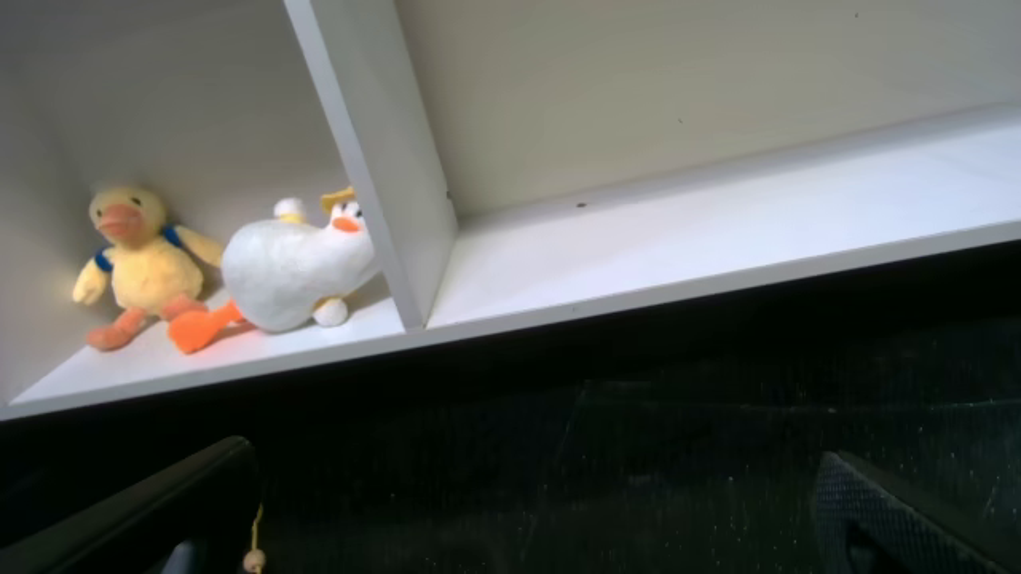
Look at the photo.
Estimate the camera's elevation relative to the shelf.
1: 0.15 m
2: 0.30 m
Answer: 1
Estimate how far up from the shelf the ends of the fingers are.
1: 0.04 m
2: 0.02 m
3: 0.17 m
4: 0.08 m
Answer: 4
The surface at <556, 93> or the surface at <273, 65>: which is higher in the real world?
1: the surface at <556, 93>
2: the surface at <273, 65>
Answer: 2
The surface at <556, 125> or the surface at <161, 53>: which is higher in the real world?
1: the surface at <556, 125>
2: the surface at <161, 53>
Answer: 2
